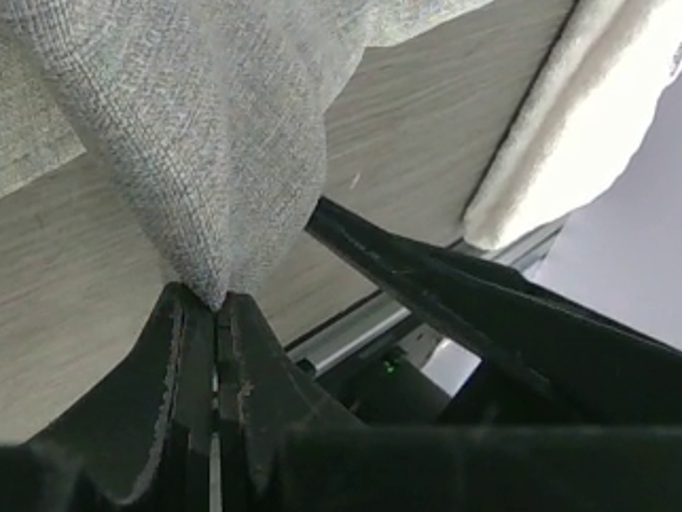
1. Do you think the spot at (174,15) or the spot at (553,138) is closer to the camera?
spot at (174,15)
2. Out of the spot at (361,87) and the spot at (467,417), which one is the farther away?
spot at (361,87)
3. Seen from the camera, which is farther off, the spot at (121,32) or the spot at (505,149)?
spot at (505,149)
4. Distance of the spot at (500,498) from the lens? Give it in centimeters.
3.4
5. In the actual world, the spot at (500,498) is how far from the spot at (467,417)? Give it in centimeters.
18.1
6. How much is the distance from the spot at (505,149) to the spot at (553,138)? Give it in centimeters.
2.6
